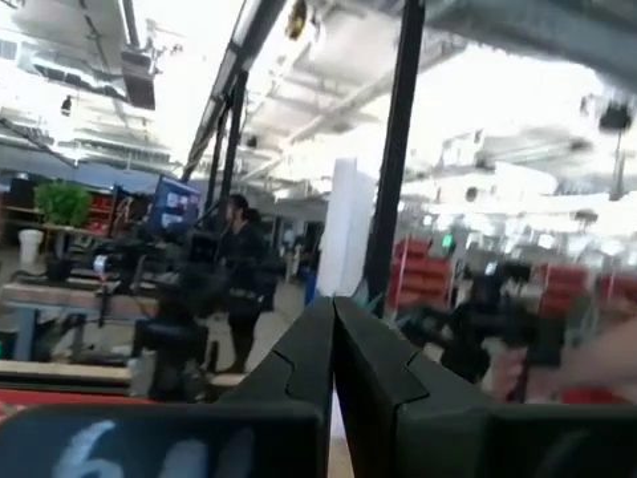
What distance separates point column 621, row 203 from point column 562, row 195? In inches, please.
20.7 inches

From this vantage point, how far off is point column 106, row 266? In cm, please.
149.4 centimetres

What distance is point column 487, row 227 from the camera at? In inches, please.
197.3 inches

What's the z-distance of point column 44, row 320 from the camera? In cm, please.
153.0 centimetres

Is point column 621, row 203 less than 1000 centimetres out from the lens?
yes

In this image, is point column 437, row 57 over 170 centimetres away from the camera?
yes

